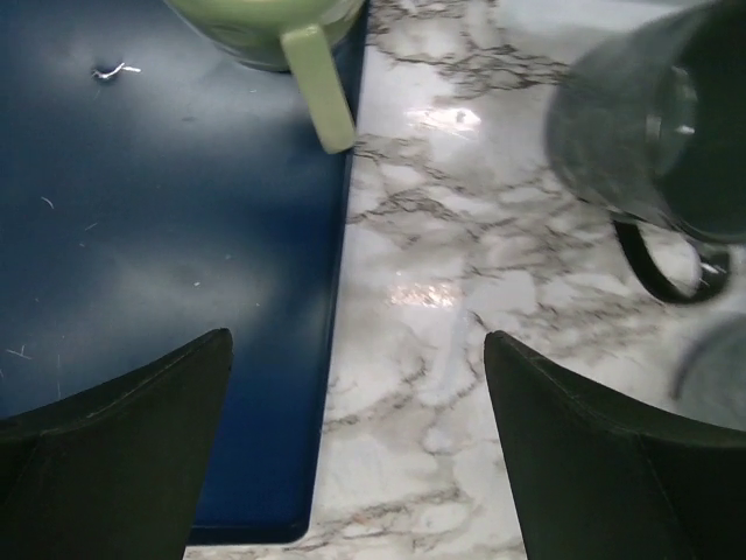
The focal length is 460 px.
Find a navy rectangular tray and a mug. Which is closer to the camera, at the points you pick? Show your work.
Navy rectangular tray: pixel (175, 197), depth ≈ 22.5 cm
Mug: pixel (646, 121), depth ≈ 15.8 cm
Comparison: 15.8 < 22.5
Closer: mug
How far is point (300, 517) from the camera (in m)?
0.294
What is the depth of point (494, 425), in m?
0.296
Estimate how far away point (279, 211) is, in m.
0.233
